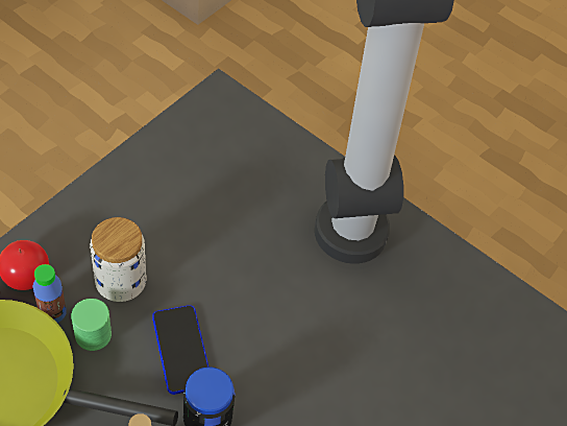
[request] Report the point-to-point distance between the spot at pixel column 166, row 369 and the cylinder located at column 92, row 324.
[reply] 0.13 meters.
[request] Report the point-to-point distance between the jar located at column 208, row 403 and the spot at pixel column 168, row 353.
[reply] 0.17 meters.
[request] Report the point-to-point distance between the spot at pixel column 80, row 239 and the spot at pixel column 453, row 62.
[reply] 1.64 meters.
